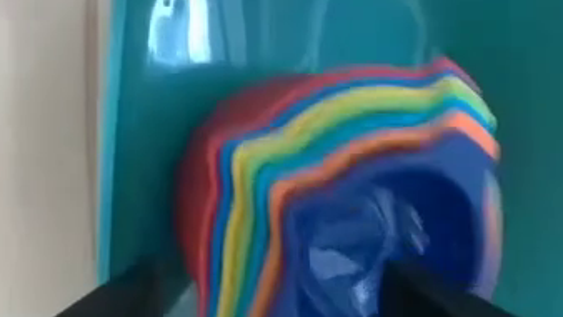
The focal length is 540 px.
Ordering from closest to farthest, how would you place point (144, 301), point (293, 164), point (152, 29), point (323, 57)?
point (144, 301) < point (293, 164) < point (152, 29) < point (323, 57)

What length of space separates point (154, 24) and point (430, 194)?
91 millimetres

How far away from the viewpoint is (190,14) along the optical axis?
0.159 metres

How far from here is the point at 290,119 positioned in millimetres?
115

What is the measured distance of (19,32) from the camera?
14.4 centimetres

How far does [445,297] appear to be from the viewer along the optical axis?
86 mm

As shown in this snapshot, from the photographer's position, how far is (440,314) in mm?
82

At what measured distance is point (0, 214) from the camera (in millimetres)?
149

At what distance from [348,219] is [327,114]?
0.89 inches

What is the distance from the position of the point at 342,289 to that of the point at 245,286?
0.068ft

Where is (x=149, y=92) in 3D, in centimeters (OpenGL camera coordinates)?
(-4.0, 1.9, -15.7)

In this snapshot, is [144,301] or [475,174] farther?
[475,174]

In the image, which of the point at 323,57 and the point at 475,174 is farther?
the point at 323,57

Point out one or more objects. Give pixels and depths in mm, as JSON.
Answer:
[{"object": "nested measuring cups", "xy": [352, 204], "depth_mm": 112}]

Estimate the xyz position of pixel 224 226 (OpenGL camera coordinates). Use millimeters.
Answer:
(-12, -14, -112)

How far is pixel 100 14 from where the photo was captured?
0.154 metres

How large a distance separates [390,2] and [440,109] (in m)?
0.072

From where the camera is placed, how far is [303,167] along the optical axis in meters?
0.111
